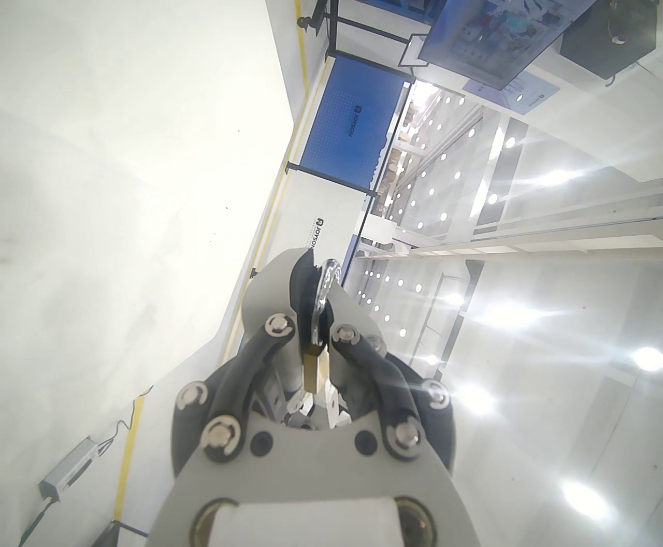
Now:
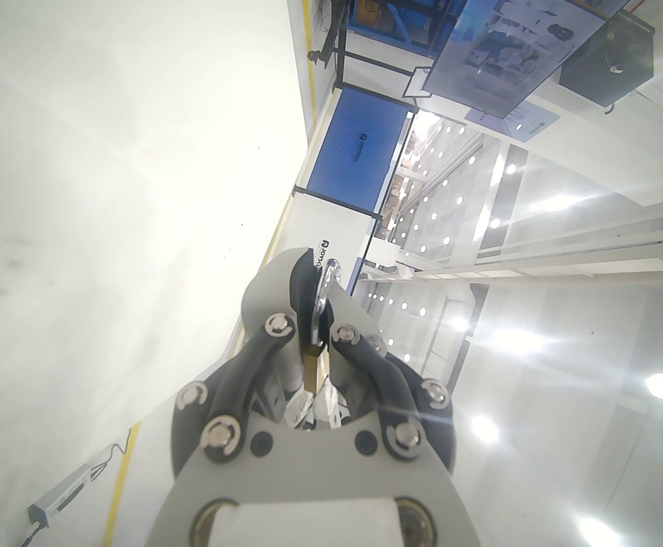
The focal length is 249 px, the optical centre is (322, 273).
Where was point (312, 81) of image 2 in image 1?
[303, 50]
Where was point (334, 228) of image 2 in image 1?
[329, 206]
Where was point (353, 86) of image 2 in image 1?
[347, 54]
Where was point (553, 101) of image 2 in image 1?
[553, 72]
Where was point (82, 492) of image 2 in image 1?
[90, 467]
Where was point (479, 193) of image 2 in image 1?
[478, 168]
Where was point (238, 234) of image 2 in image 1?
[223, 218]
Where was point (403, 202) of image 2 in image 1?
[400, 177]
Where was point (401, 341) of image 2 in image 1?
[397, 317]
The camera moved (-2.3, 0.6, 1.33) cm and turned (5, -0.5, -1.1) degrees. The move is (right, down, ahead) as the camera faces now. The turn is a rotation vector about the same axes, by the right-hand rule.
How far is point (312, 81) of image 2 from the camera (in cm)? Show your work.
In image 1: (303, 50)
Lens distortion: too large to triangulate
Depth by eye: about 235.8 cm
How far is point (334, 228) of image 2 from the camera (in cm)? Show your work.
In image 1: (329, 206)
Lens distortion: small
With the camera's turn undone = (329, 206) rotated by (-5, 0.5, 1.1) degrees = (332, 229)
Shift in x = 332 - 334 = -2 px, too small to triangulate
Depth by eye: about 313.9 cm
